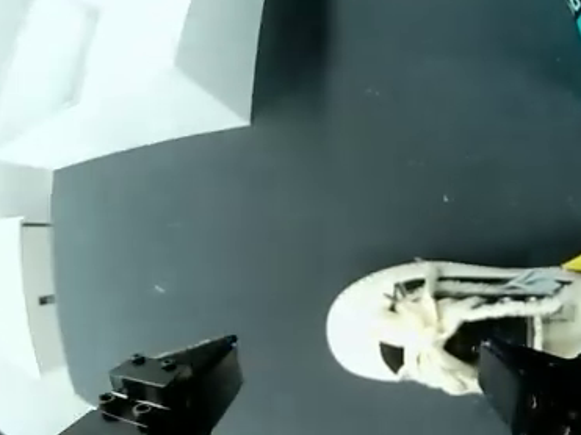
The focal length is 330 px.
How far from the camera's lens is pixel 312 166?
0.31m

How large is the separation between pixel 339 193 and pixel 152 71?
7.66 inches

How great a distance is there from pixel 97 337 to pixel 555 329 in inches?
21.75

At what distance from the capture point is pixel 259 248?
32.4 cm

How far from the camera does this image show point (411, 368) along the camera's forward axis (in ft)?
0.71

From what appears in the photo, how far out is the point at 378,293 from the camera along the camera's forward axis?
0.825ft

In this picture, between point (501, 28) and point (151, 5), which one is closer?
point (151, 5)

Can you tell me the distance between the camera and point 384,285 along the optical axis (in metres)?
0.25

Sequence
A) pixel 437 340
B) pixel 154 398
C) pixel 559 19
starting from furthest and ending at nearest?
pixel 559 19 > pixel 437 340 > pixel 154 398

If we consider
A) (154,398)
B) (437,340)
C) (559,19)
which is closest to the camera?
(154,398)

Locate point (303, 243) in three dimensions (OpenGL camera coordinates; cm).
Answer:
(1.2, -2.4, -31.2)

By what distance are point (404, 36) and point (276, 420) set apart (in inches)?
17.02

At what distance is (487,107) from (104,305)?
1.691 feet

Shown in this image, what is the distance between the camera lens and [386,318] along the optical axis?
0.737 feet

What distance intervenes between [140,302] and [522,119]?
47.0cm

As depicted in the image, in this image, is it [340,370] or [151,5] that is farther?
[340,370]

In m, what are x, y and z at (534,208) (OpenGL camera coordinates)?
(0.226, 0.010, -0.249)

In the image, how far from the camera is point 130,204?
378 mm

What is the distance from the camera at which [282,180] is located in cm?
32.1

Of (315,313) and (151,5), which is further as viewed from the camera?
(315,313)

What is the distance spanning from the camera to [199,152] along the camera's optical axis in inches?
13.82

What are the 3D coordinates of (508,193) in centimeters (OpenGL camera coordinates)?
(19.9, 2.4, -25.8)

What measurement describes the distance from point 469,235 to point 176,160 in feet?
1.04
